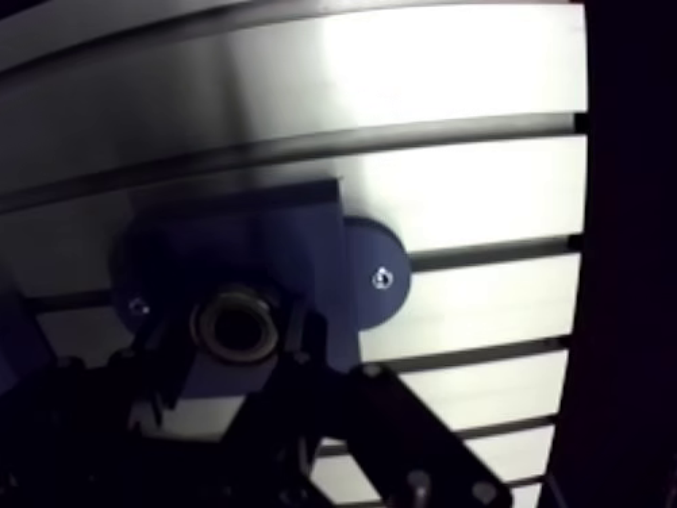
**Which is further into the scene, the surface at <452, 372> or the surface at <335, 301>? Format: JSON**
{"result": "surface at <452, 372>"}

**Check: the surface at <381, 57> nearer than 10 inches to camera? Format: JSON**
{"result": true}

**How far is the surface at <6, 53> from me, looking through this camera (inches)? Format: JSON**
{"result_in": 6.2}

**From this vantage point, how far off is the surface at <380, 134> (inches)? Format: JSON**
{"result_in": 7.3}

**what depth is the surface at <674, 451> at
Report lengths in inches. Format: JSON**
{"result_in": 64.3}

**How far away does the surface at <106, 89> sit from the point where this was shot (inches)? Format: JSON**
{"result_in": 6.6}

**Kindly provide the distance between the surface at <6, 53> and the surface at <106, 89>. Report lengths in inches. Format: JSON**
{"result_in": 1.9}

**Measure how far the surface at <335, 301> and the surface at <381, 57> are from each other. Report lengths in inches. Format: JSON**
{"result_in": 3.4}

